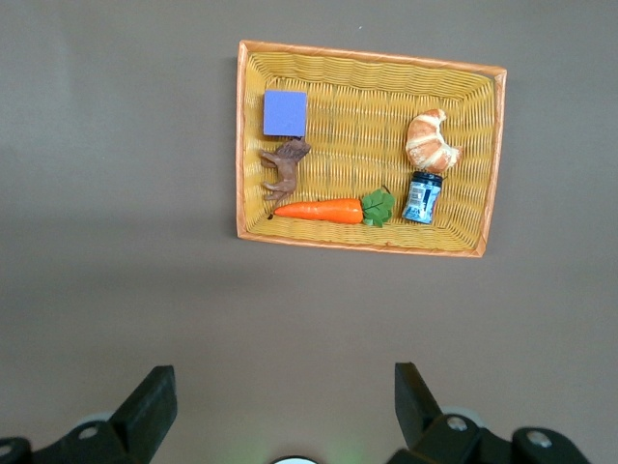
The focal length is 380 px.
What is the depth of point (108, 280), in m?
0.64
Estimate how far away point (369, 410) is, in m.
0.70
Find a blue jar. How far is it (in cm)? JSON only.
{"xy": [426, 186], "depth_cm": 58.5}
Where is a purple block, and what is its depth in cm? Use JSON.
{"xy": [284, 106], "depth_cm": 53.3}
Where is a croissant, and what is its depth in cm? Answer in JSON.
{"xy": [428, 150], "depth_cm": 57.5}
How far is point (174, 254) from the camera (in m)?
0.63
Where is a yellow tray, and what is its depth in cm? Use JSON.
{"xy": [365, 96], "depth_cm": 59.8}
